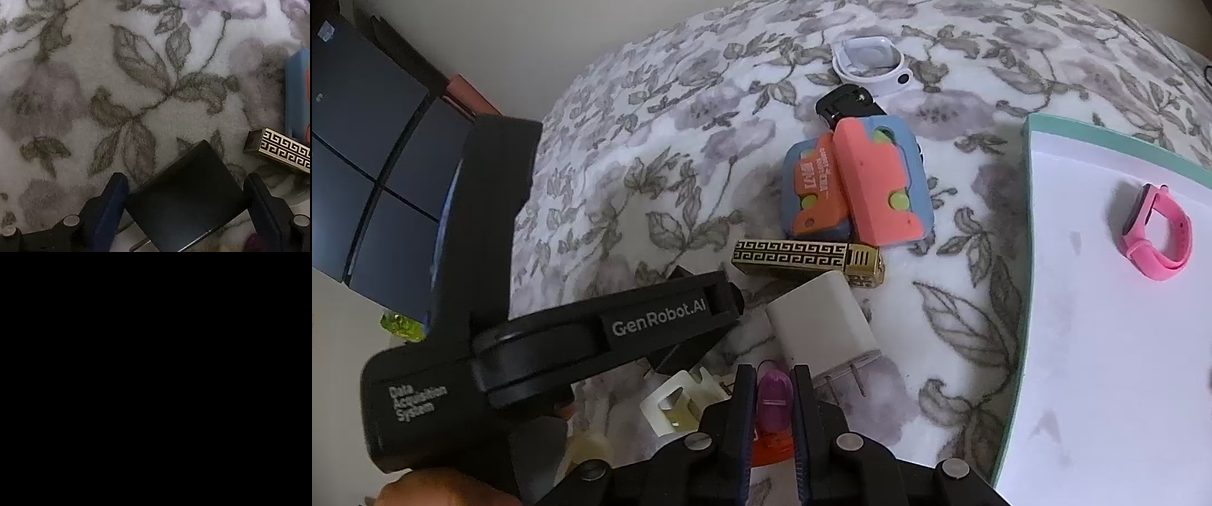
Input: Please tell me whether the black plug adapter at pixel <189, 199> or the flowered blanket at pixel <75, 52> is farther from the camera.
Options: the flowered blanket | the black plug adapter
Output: the flowered blanket
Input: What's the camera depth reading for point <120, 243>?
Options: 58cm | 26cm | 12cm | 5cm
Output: 12cm
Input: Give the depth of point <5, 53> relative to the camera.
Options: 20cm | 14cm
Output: 14cm
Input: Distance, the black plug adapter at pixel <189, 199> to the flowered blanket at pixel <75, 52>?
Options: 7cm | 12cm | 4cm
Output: 12cm
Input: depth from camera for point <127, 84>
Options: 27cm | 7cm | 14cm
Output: 14cm
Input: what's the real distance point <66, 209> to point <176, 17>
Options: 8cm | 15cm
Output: 15cm
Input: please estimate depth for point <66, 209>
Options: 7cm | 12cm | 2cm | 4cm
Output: 12cm
